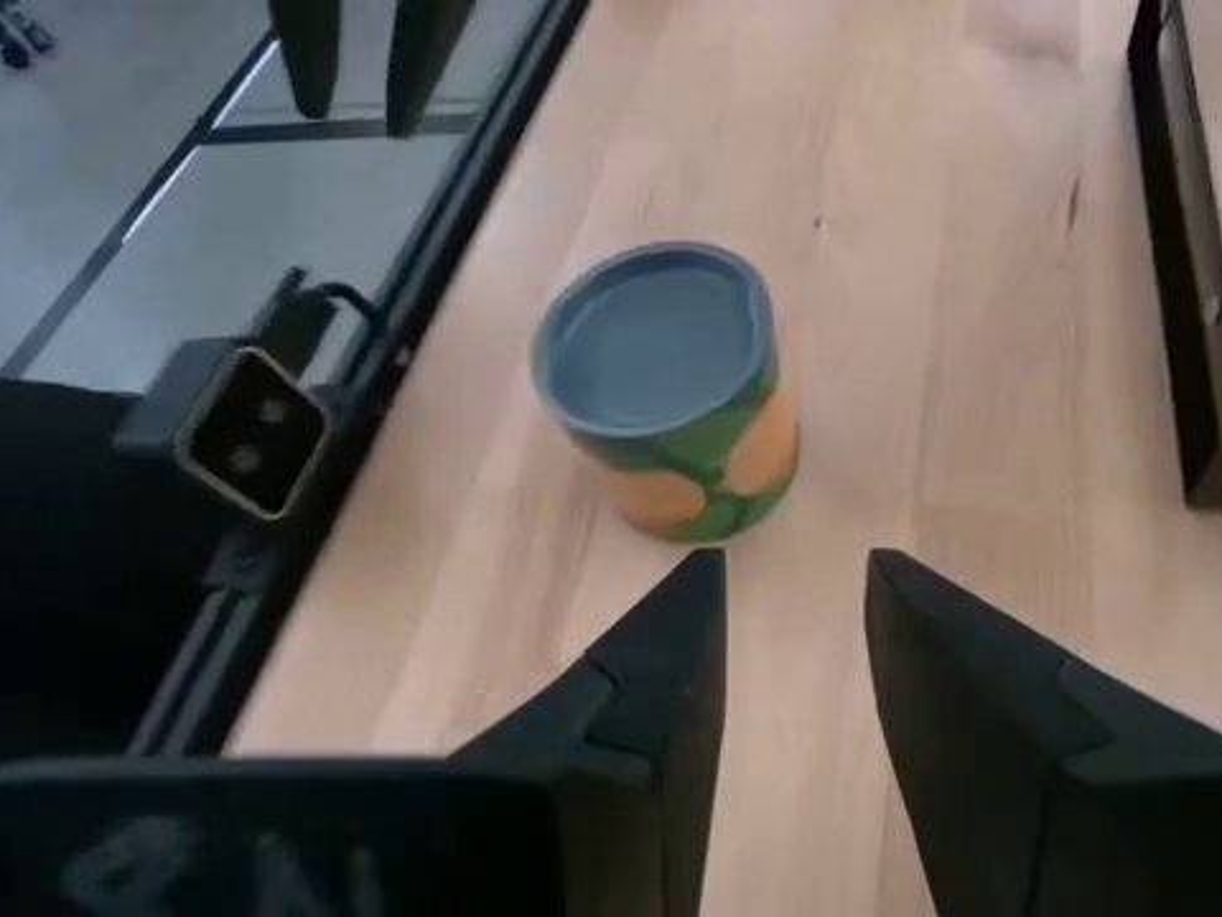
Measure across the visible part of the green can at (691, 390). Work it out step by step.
Physical size ≈ 5.5 cm
Edge pixels: (557, 420), (778, 371)
Size in pixels = √((778 - 557)² + (420 - 371)²) = 226 px
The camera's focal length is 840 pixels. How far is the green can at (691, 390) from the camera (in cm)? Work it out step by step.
Depth = focal length · physical size / size in pixels = 840 · 5.5 / 226 = 20.4 cm
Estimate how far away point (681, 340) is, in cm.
21.5
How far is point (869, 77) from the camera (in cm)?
34.8
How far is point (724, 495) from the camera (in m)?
0.22
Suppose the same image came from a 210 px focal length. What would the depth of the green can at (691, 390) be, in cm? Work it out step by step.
Depth = focal length · physical size / size in pixels = 210 · 5.5 / 226 = 5.1 cm
